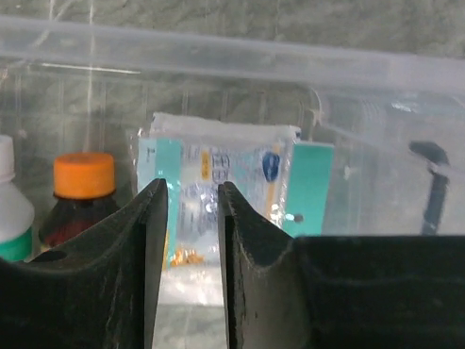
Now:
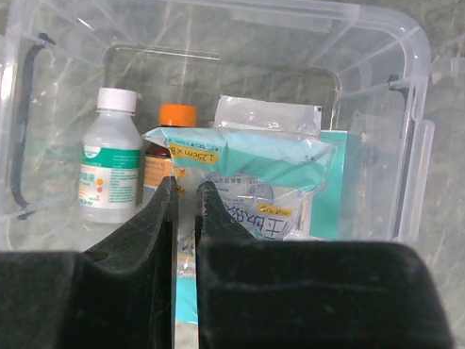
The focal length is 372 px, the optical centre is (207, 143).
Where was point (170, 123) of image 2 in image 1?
[74, 194]
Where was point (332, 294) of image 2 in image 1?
on the gripper
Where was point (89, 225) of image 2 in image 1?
out of view
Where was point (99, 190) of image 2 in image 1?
out of view
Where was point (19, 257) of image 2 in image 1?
on the gripper
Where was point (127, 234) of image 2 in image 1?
on the gripper
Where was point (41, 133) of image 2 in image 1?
out of view
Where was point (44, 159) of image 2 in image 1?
out of view
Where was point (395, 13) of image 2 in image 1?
out of view
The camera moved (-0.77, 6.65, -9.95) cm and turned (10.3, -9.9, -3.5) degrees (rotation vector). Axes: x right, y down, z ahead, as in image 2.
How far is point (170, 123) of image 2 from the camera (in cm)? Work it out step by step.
In image 1: (74, 194)
Lens distortion: small
Without the rotation = (74, 194) rotated by (-10.3, 9.9, 3.5) degrees = (135, 254)
Disparity in y = 254 − 123 = 131 px
Pixels from centre = 254 − 143 = 111 px
Depth = (focal length × move down − pixels from centre × move ahead) ÷ disparity = (372 × 6.65 − 111 × (-9.95)) ÷ 131 = (2473.8 − (-1104.45)) ÷ 131 = 3578.25 ÷ 131 = 27.3 cm
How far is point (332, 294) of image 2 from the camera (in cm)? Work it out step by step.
In image 1: it moves with the camera, so can't triangulate
Depth ≈ 3.1 cm
